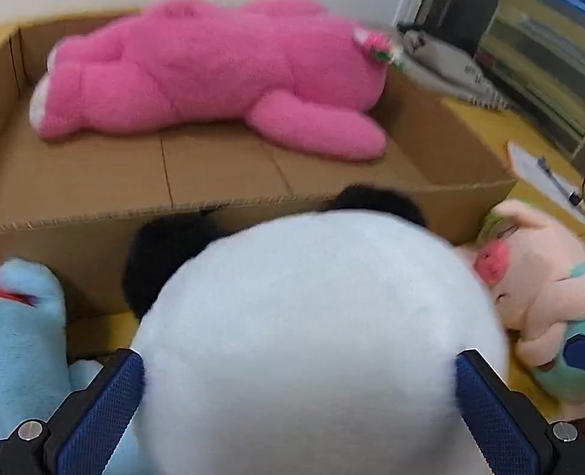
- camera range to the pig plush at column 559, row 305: 19.6 cm
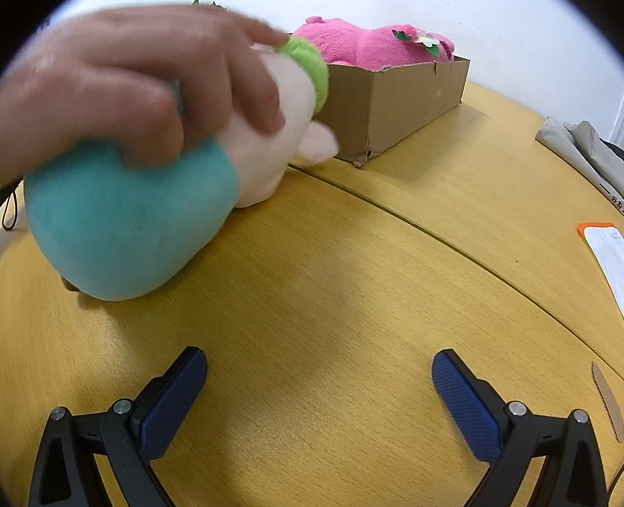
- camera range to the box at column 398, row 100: 18.9 cm
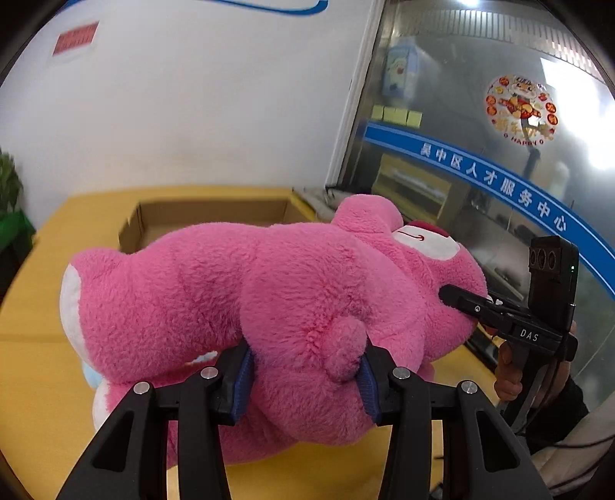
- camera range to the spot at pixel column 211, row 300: 10.1 cm
